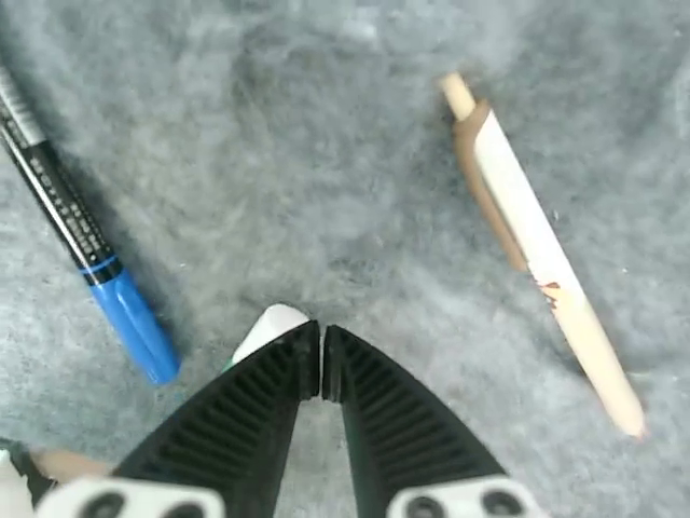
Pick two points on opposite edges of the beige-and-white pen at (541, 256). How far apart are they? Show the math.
Actual size ≈ 1.3 cm
Edges: (517, 269), (560, 247)
Size in the image = sqrt((560 - 517)^2 + (269 - 247)^2) = 48 px
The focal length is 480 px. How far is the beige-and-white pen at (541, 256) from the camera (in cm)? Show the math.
Depth = focal length * actual size / size in the image = 480 * 1.3 / 48 = 13.0 cm
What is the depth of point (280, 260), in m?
0.15
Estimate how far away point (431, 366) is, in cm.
16.7
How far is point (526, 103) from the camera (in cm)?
12.7
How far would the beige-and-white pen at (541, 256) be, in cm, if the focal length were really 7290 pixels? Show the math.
Depth = focal length * actual size / size in the image = 7290 * 1.3 / 48 = 197.4 cm
